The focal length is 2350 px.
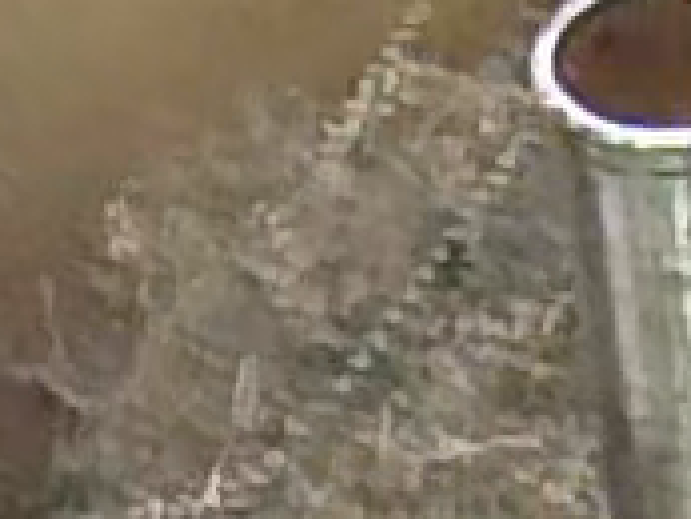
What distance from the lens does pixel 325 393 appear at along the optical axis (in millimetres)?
1302

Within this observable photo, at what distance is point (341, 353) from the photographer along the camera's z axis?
4.297 feet

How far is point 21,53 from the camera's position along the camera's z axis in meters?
2.30

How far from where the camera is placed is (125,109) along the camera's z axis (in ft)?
7.56

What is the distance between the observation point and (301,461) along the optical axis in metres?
1.27

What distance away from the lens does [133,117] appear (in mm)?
2303

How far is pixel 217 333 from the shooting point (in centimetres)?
134.0

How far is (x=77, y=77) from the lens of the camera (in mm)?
2303

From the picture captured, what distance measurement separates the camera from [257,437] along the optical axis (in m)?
1.30
